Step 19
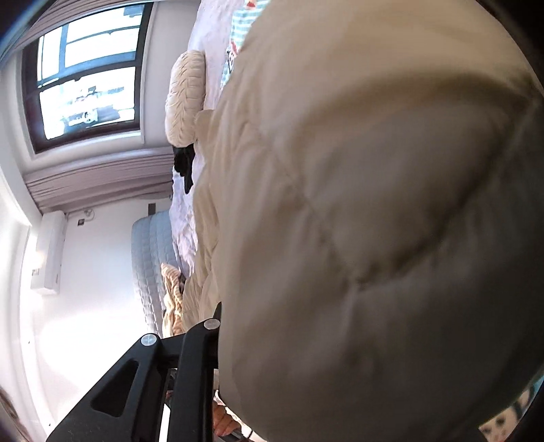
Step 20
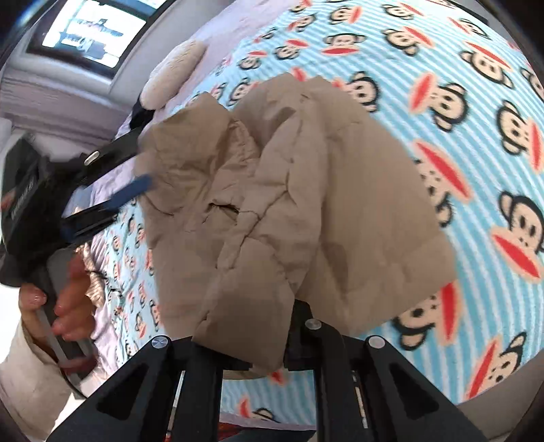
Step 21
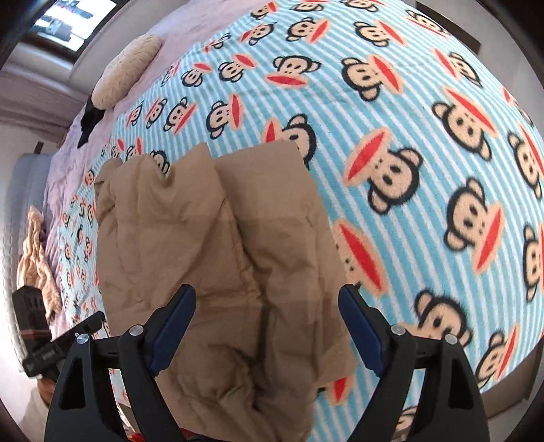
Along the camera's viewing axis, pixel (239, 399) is 10.5 centimetres out.
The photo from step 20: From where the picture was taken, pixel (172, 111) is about 54.4 centimetres away.
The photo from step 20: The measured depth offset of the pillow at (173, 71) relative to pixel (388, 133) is 36.4 centimetres.
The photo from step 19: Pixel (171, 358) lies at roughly 6.7 centimetres from the camera.
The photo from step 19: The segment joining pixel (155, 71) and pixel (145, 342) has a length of 190.9 centimetres.
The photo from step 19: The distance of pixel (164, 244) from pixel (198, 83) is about 133.8 centimetres.
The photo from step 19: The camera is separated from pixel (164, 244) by 152.9 centimetres.
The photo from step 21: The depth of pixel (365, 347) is 7.1 centimetres.
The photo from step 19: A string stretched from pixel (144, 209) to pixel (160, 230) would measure 65.7 centimetres.
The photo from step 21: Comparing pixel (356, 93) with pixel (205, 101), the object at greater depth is pixel (205, 101).
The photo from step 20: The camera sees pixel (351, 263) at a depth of 16.1 centimetres.
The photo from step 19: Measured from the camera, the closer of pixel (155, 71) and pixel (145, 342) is pixel (145, 342).
